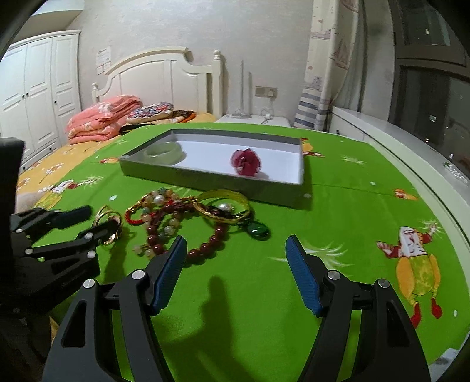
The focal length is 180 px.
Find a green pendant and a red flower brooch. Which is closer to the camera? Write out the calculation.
Green pendant: at (257, 230), depth ~ 17.4 cm
Red flower brooch: at (245, 162), depth ~ 23.3 cm
Depths: 17.4 < 23.3
Closer to the camera: green pendant
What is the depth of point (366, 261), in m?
0.140
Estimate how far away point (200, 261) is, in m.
0.153
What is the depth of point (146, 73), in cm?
124.0
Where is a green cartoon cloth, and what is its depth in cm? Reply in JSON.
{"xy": [235, 320], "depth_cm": 10.9}
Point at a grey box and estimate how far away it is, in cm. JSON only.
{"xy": [208, 147], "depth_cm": 35.5}
